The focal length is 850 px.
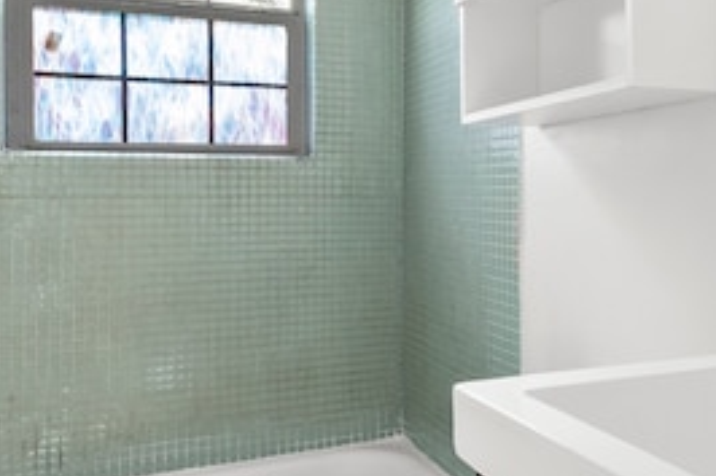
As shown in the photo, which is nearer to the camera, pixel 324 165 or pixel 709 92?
pixel 709 92

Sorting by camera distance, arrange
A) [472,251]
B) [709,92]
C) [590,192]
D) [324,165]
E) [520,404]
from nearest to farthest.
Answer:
[520,404] → [709,92] → [590,192] → [472,251] → [324,165]

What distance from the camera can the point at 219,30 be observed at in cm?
257

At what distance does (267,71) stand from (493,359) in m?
1.12

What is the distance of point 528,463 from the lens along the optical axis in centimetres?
87

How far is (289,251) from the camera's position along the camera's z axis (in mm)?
2598

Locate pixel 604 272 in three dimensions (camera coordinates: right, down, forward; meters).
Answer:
(0.47, 0.07, 1.59)

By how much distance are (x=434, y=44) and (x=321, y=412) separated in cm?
114

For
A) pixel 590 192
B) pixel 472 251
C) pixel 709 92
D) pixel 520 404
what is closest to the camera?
pixel 520 404

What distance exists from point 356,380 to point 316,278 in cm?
34

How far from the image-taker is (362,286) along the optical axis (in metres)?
2.67

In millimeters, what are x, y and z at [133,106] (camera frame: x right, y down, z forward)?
(-616, -381, 2520)

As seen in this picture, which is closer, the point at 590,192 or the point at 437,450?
the point at 590,192

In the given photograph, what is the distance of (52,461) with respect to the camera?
249 cm

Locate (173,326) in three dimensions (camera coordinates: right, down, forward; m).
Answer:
(-0.49, 0.23, 2.53)

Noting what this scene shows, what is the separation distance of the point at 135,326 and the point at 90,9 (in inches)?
34.7

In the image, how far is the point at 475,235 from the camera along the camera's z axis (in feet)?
7.20

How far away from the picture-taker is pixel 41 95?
8.00 feet

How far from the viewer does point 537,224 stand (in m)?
1.86

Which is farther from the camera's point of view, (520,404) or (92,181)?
(92,181)

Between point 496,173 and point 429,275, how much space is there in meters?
0.54

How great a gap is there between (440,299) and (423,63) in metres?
0.69

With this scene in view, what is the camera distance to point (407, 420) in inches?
107
